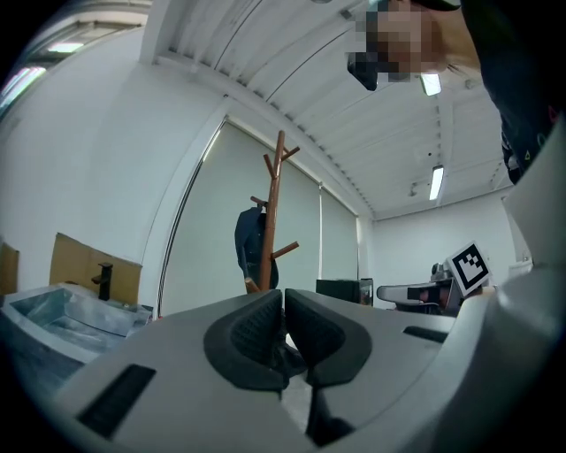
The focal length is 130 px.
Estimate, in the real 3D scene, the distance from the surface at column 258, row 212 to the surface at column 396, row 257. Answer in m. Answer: 4.470 m
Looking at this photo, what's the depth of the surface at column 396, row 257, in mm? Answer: 3177 mm
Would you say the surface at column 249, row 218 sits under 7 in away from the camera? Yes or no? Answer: No
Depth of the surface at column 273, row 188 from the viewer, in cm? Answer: 48.3 cm
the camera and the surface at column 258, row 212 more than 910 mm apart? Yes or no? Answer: No
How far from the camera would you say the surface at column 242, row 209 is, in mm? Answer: 1319 mm
